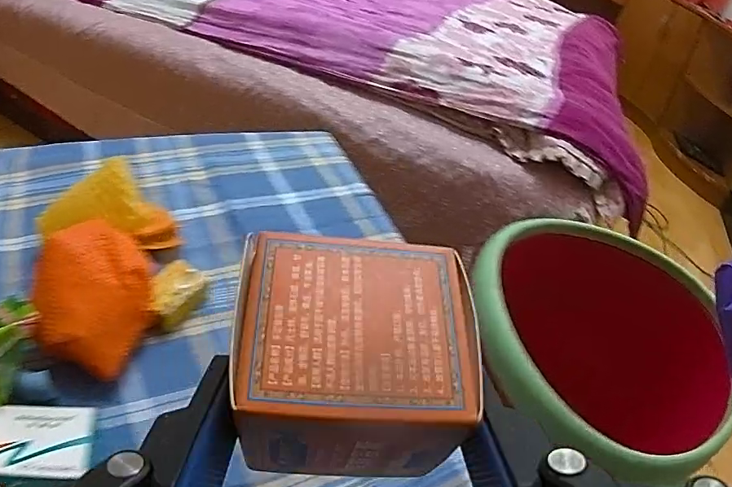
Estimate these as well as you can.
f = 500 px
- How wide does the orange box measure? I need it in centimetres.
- The orange box: about 5.1 centimetres.
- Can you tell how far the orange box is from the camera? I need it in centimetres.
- Depth: 9.9 centimetres.
